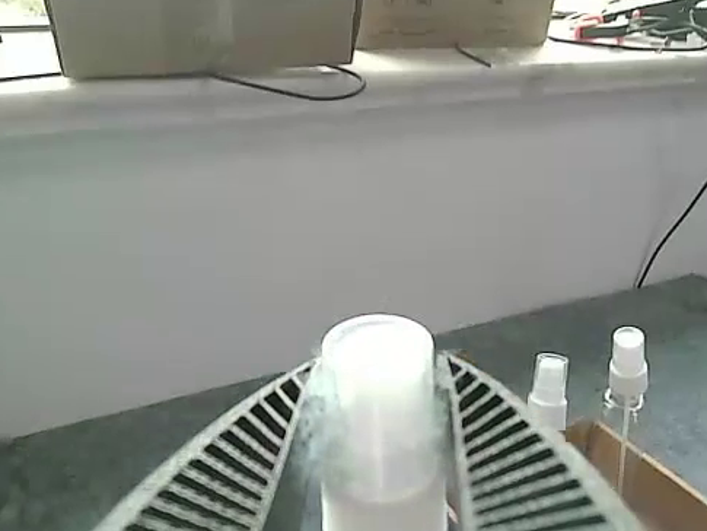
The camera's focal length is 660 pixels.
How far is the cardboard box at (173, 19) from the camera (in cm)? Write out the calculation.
True size ~ 17.7 cm
Edges: (51, 24), (358, 12)
Size in pixels = sqrt((358 - 51)**2 + (24 - 12)**2) = 307 px
Depth = focal length * true size / size in pixels = 660 * 17.7 / 307 = 38.1 cm
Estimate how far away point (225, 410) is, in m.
0.550
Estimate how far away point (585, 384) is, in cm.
61.0
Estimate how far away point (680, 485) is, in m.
0.447
